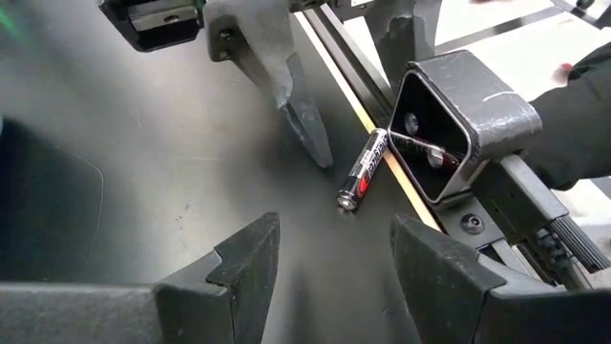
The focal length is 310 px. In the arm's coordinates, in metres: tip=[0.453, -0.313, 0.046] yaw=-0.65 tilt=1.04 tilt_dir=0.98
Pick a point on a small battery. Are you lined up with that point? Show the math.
Small battery: pixel (353, 190)
Going straight down, the gripper lands at: (339, 267)
Offset right in the image ~ 0.009 m
Offset up in the image ~ 0.028 m
Image right, in the arm's axes = (cos(yaw), sin(yaw)) = (cos(-0.65), sin(-0.65)) = (0.796, -0.605)
Image up, in the arm's axes = (-sin(yaw), cos(yaw)) = (0.605, 0.796)
Move = offset right * image right + offset up * image up = 0.009 * (0.796, -0.605) + 0.028 * (0.605, 0.796) = (0.024, 0.017) m
Target = tip + move = (0.453, -0.313) + (0.024, 0.017) = (0.477, -0.296) m
Distance to move = sqrt(0.024**2 + 0.017**2) = 0.029 m
Lined up (within 0.02 m)? 0.029 >= 0.02, so no
